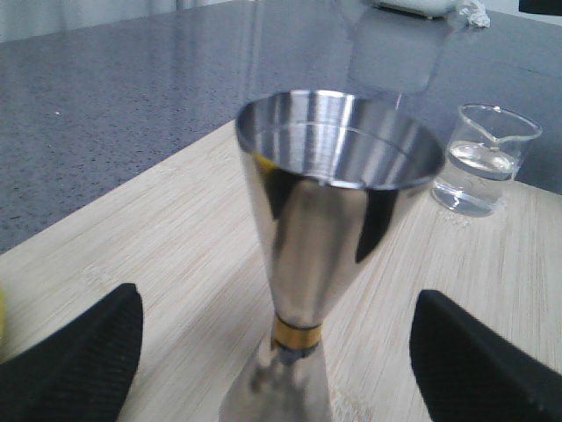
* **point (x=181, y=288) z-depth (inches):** 8
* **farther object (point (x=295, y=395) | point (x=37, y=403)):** point (x=295, y=395)
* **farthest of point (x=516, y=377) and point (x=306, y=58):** point (x=306, y=58)
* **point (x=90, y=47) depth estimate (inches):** 20
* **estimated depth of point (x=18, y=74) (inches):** 17
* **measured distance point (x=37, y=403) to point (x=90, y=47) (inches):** 21
